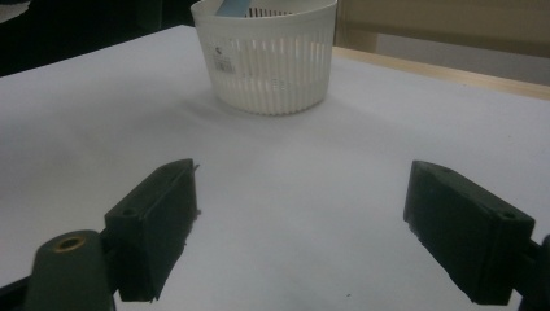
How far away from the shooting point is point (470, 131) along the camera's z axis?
0.267 meters

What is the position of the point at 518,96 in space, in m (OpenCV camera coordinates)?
(0.271, -0.066, 0.310)

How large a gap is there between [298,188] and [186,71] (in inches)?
11.46

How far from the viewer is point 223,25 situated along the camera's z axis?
0.254m

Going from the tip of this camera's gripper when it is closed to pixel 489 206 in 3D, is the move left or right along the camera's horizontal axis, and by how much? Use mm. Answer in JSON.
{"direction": "right", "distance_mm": 41}

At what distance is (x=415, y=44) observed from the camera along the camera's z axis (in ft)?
6.633

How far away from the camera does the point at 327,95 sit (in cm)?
33.8

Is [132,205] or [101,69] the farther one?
[101,69]

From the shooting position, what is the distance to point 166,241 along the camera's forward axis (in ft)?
0.236

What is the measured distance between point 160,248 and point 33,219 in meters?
0.217

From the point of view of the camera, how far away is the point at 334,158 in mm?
249

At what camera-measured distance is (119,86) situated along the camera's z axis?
0.396 metres

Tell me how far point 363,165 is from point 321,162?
36 millimetres

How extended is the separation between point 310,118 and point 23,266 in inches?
10.26

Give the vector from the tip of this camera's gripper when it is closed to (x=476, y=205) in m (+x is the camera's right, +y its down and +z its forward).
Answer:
(0.040, 0.004, -0.045)

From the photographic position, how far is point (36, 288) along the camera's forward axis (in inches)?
1.83

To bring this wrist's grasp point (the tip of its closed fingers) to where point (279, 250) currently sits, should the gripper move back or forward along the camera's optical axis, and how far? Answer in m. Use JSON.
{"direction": "forward", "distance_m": 0.071}

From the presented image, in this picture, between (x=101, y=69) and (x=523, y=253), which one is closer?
(x=523, y=253)

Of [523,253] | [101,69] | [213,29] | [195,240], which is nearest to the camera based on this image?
[523,253]

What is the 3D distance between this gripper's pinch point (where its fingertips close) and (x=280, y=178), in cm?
12.3

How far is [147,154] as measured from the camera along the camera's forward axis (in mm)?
270

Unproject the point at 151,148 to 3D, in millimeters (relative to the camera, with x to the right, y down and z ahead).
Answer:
(-121, -8, 277)

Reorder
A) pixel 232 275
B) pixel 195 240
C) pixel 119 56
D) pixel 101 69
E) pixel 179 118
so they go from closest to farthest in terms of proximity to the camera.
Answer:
pixel 232 275, pixel 195 240, pixel 179 118, pixel 101 69, pixel 119 56

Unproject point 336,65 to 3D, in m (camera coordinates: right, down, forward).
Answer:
(0.090, -0.131, 0.405)

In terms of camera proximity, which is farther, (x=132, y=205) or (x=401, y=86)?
(x=401, y=86)

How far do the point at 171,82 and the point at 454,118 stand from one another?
0.352 metres

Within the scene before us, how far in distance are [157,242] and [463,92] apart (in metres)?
0.370
